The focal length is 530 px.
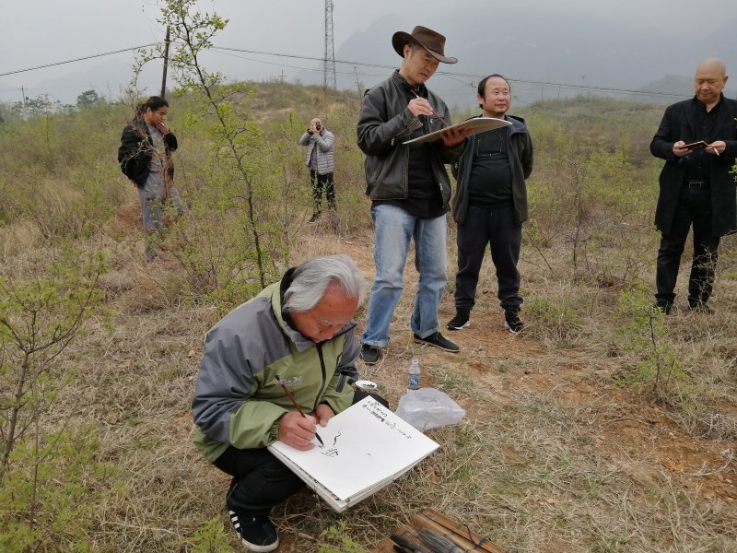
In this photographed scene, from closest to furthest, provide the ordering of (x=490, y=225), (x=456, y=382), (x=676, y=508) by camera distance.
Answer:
(x=676, y=508) → (x=456, y=382) → (x=490, y=225)

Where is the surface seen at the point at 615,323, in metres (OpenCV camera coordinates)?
(1.83, 0.34, 3.92)

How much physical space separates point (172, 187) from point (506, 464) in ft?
12.5

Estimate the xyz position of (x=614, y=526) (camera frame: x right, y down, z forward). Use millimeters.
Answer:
(935, 949, 2010)

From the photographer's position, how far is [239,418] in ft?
5.73

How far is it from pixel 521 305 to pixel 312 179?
4228 mm

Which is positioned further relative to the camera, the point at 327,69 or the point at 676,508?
the point at 327,69

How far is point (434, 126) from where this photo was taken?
314 cm

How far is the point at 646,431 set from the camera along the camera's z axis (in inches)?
104

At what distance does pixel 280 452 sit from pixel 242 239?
179 centimetres

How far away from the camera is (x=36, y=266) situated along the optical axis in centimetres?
462

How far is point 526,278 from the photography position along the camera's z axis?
16.5 ft

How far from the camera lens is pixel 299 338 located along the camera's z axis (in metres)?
1.79

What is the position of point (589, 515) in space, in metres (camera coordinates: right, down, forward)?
(0.86, 0.93, 2.06)

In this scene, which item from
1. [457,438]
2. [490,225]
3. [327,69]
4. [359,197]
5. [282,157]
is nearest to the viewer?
[457,438]

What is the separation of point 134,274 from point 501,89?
10.9ft

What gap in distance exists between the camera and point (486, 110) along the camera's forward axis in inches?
138

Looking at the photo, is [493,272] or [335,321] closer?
[335,321]

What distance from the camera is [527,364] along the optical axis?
3.38 m

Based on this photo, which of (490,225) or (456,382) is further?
(490,225)

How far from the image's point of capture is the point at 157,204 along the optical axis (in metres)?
3.80

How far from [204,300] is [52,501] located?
2235 mm

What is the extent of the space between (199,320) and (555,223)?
4645 mm
